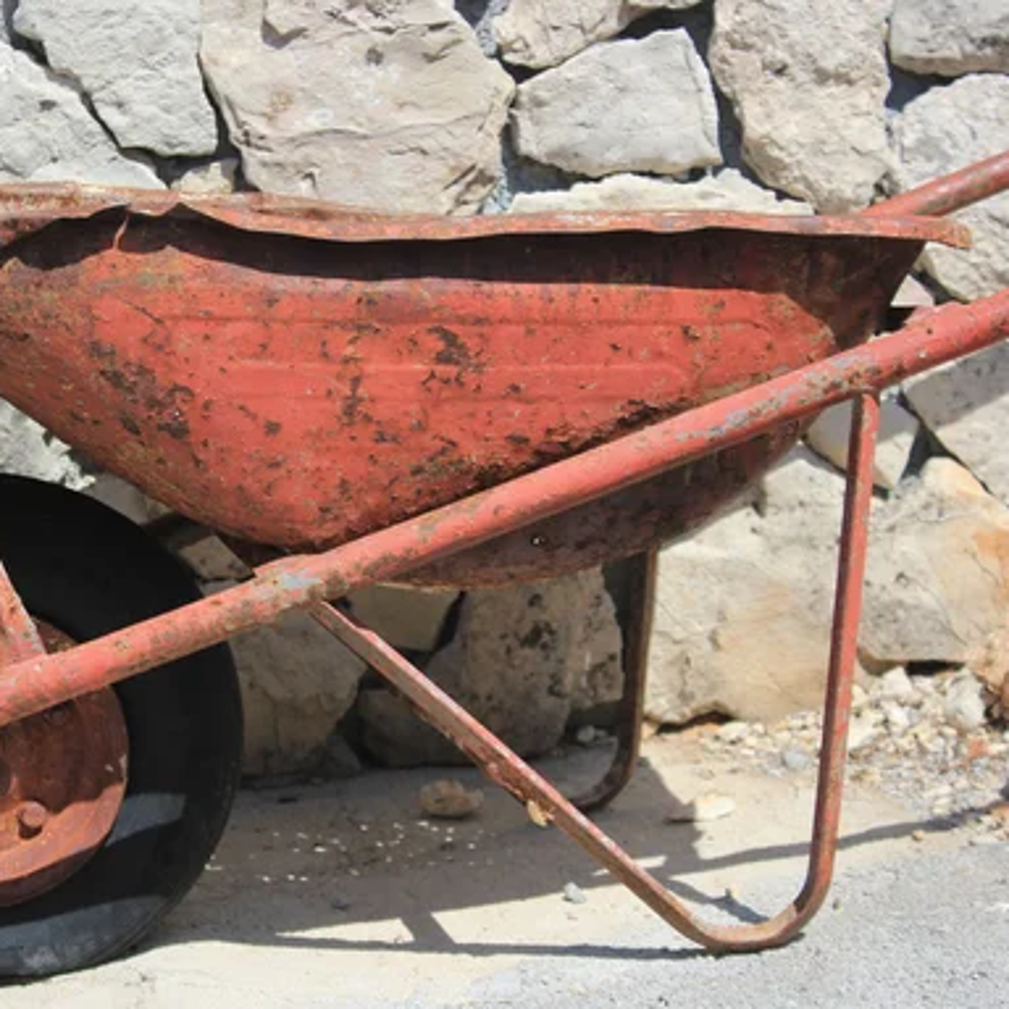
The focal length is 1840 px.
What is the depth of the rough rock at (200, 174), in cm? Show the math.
Opposite edges: (173, 180), (237, 180)
Physical size ≈ 10.0 cm
Size in pixels = 237 − 173 = 64 px
Depth = focal length × physical size ÷ size in pixels = 1840 × 10.0 ÷ 64 = 287.5 cm
